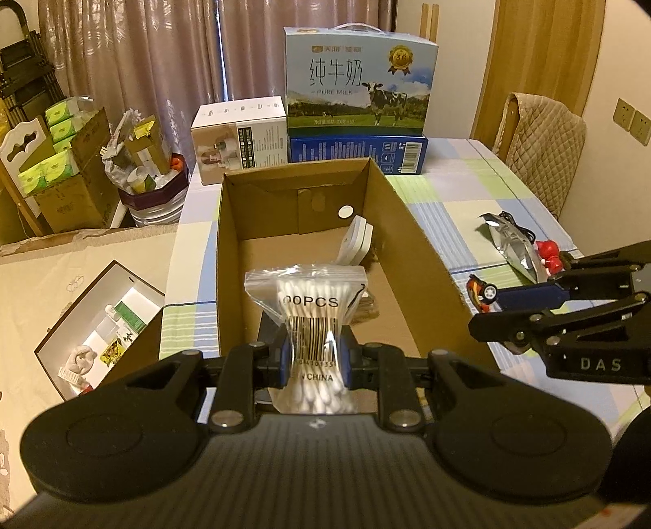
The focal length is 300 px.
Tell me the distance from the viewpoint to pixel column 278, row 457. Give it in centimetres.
Around 4.8 centimetres

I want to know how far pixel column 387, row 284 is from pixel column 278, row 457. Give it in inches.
Around 15.1 inches

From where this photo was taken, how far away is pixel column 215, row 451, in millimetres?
Around 48 millimetres

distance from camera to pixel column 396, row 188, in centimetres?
Around 58.5 centimetres

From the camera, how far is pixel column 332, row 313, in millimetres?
Around 144 millimetres

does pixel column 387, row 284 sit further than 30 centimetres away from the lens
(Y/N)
Y

